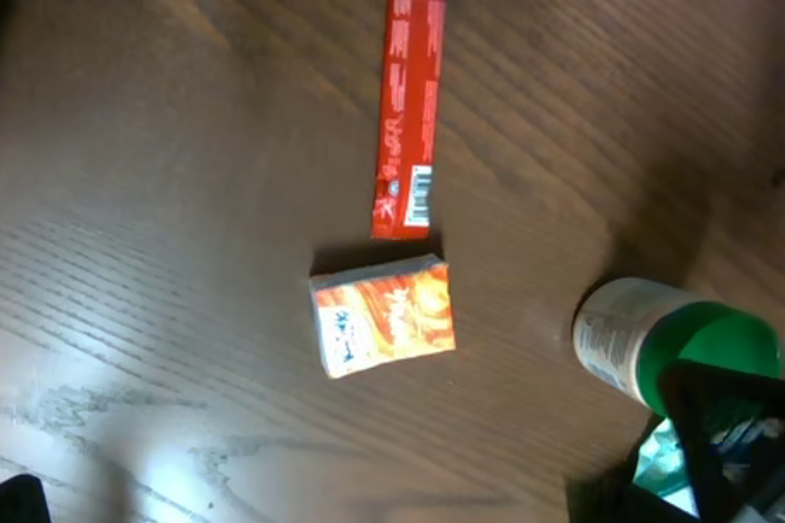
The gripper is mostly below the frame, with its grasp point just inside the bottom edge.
Are the gripper fingertips closer than 12 centimetres to the red stick pack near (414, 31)? Return a boolean.
False
Distance of the green lid from the gripper fingertips? Roughly is fine. Write numbers in words.
Twenty-seven centimetres.
How far does the hand have to reach forward to get level with the small orange box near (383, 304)? Roughly is fine. Write numbers in words.
Twenty centimetres.
By how much, and which way, is the small orange box off to the side of the gripper? Roughly is fine. Write numbers in words.
Four centimetres to the right.
